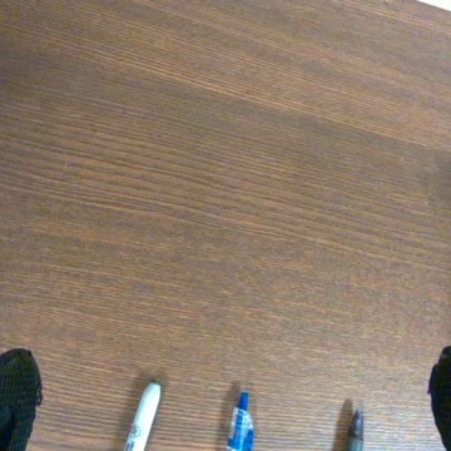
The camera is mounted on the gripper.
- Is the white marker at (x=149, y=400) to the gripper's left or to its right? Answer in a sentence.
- To bring the tool in line with the white marker at (x=149, y=400), nudge it left.
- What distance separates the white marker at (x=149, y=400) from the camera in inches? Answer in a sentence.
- The picture puts the white marker at (x=149, y=400) at a depth of 9.7 inches.
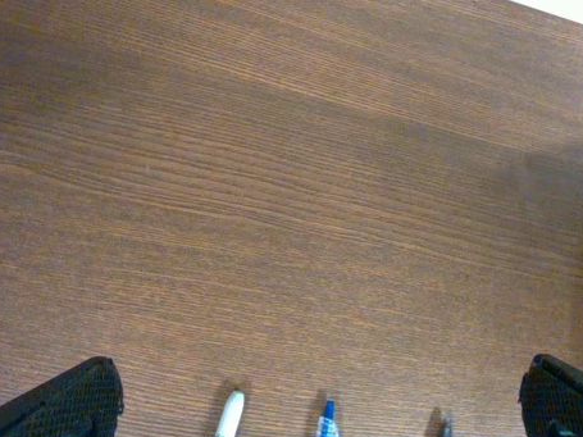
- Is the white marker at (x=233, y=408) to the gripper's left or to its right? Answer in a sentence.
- To bring the tool in line with the white marker at (x=233, y=408), nudge it left.
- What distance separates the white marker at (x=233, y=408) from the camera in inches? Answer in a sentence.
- The picture puts the white marker at (x=233, y=408) at a depth of 9.8 inches.
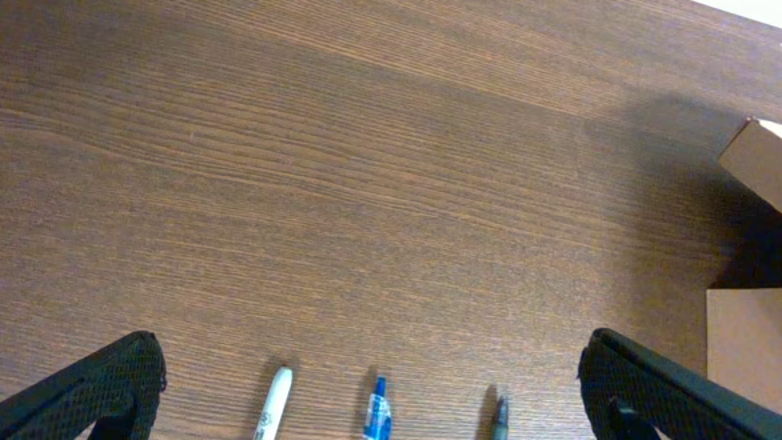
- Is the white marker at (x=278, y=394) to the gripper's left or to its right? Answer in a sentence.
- To bring the tool in line with the white marker at (x=278, y=394), nudge it left.
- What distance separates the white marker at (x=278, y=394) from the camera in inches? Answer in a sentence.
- The picture puts the white marker at (x=278, y=394) at a depth of 9.7 inches.
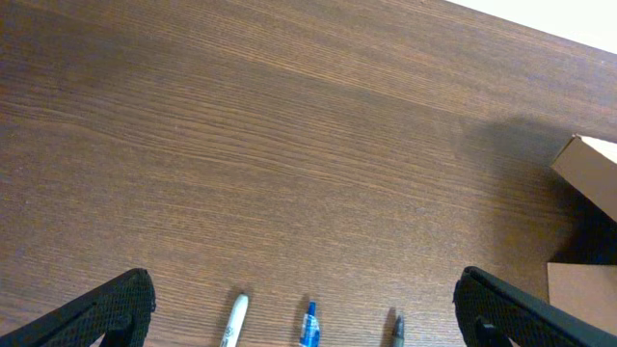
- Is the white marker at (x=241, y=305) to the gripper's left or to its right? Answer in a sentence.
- To bring the tool in line with the white marker at (x=241, y=305), nudge it left.
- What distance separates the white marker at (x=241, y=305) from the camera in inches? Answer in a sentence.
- The picture puts the white marker at (x=241, y=305) at a depth of 9.8 inches.
